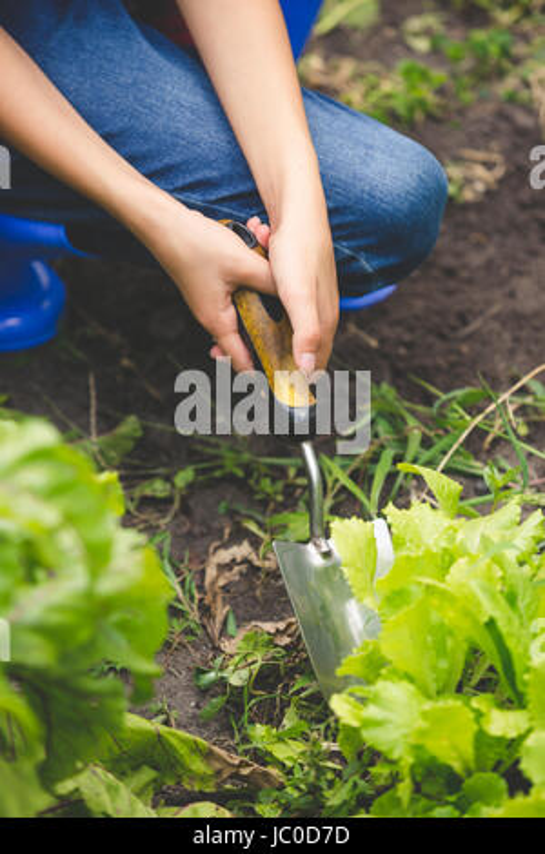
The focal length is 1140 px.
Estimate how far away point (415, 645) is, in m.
0.59
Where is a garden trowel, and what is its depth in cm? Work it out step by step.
Position in the image: (313, 556)
Opposite edges: (244, 226), (346, 684)
Span in pixels = sqrt((346 - 244)**2 + (684 - 226)**2) = 469 px
Actual span ~ 28.3 cm
Distance from the camera = focal length * actual span / span in pixels = 1140 * 28.3 / 469 = 68.8 cm
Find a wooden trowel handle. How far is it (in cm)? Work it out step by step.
Position in the image: (273, 342)
Opposite edges: (229, 220), (306, 436)
Span in pixels = sqrt((306 - 229)**2 + (436 - 220)**2) = 229 px
Actual span ~ 13.8 cm
Distance from the camera = focal length * actual span / span in pixels = 1140 * 13.8 / 229 = 68.7 cm
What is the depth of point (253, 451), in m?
0.83
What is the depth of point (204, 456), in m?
0.83
